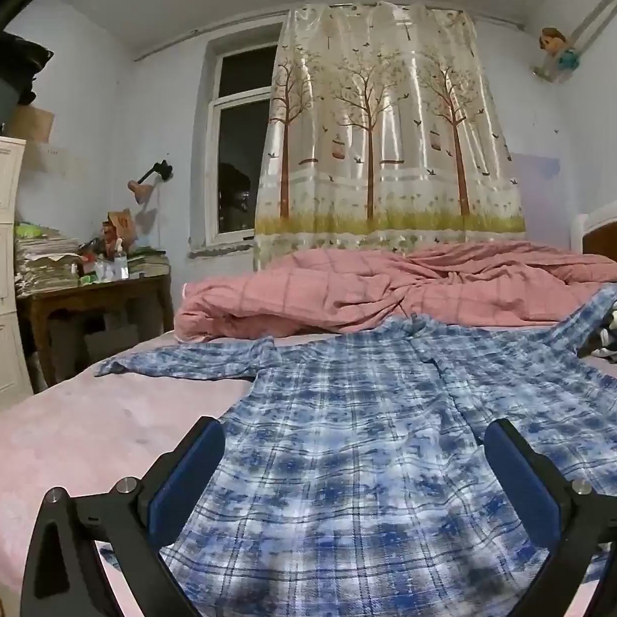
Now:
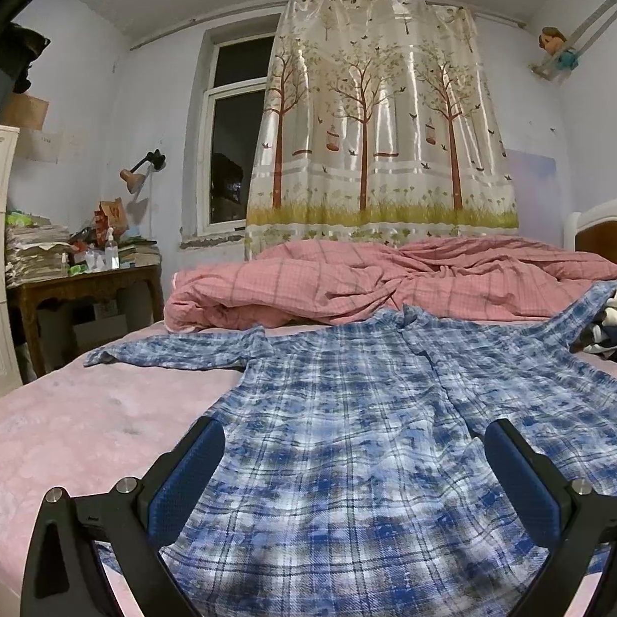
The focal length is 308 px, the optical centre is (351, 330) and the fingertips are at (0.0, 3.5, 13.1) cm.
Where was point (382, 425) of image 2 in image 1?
[389, 433]
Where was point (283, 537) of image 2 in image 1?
[290, 544]
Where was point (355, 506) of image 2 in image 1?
[360, 514]
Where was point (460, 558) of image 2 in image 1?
[462, 565]
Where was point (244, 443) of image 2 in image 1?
[253, 452]
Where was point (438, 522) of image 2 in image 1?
[441, 529]
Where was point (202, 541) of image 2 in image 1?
[211, 548]
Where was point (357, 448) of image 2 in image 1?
[364, 456]
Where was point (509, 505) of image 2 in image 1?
[513, 513]
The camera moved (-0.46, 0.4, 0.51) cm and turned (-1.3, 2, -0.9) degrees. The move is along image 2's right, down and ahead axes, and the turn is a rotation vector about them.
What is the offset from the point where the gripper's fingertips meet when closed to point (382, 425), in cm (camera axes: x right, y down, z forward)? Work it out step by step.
Same point in image 1: (389, 433)
Lens distortion: small
Without the rotation = (389, 433) rotated by (1.3, -2, 0.9) degrees = (376, 425)
Parallax in x = 376 − 382 = -6 px, too small to triangulate
Estimated depth ≈ 31.1 cm
Right of the camera ≈ 3.2 cm
Down from the camera ≈ 9.9 cm
Offset = (right, down, depth) − fingertips = (3.2, 9.9, 31.1) − (0.0, 3.5, 13.1) = (3.2, 6.4, 18.0) cm
Is that point where the fingertips would close? no
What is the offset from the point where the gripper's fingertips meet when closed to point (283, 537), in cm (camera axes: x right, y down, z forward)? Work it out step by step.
Same point in image 1: (290, 544)
Lens distortion: too large to triangulate
Estimated depth ≈ 16.3 cm
Right of the camera ≈ -4.4 cm
Down from the camera ≈ 13.4 cm
Offset = (right, down, depth) − fingertips = (-4.4, 13.4, 16.3) − (0.0, 3.5, 13.1) = (-4.4, 9.9, 3.2) cm
Is that point where the fingertips would close? no
